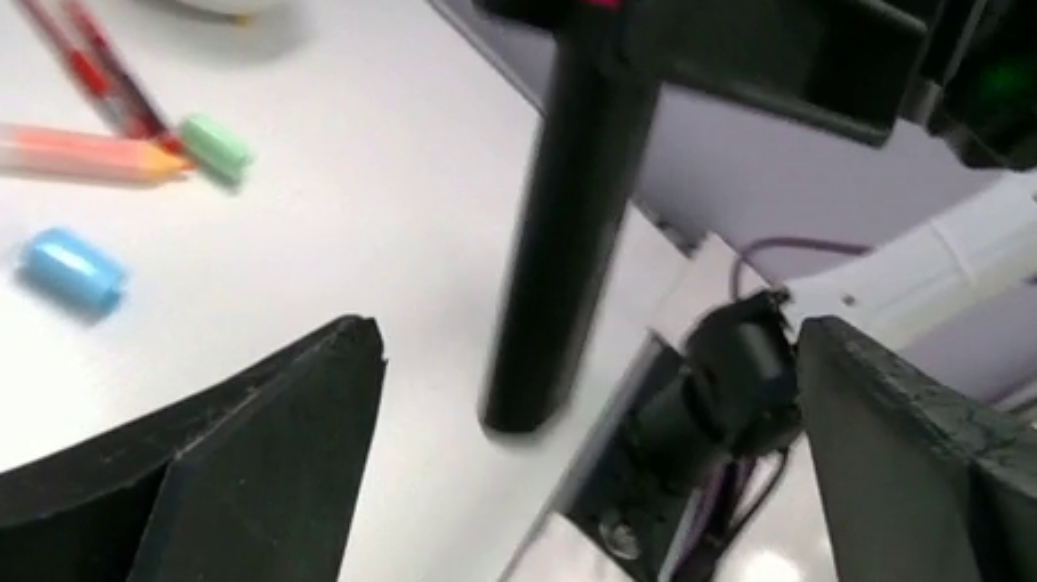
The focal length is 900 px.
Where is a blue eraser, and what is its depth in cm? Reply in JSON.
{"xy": [74, 265], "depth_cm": 41.1}
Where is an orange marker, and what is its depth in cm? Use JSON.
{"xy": [67, 149], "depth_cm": 44.8}
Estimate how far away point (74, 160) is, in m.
0.450
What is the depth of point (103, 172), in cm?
46.2
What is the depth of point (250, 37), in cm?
60.9
